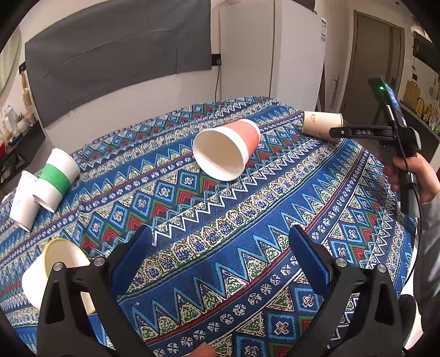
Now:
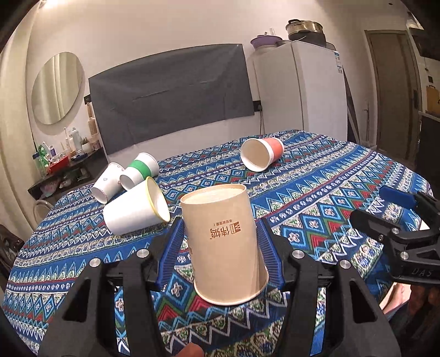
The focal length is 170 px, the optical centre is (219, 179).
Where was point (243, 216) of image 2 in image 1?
moved
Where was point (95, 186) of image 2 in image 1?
[11, 216]
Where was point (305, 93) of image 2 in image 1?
[279, 54]
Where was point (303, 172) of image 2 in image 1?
[289, 186]
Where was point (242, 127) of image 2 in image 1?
[195, 84]
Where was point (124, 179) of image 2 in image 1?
[38, 198]
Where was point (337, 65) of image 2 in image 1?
[322, 33]
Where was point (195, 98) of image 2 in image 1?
[143, 50]
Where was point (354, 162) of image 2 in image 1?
[348, 168]
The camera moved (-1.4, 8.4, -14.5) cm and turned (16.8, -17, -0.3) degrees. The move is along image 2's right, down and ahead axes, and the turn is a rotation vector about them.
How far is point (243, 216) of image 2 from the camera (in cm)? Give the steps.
Match in image 1: it moved, so can't triangulate
Depth by eye ≈ 10.9 cm
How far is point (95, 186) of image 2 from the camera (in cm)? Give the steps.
Match in image 1: (11, 216)
Lens distortion: too large to triangulate
Depth by eye ≈ 32.0 cm
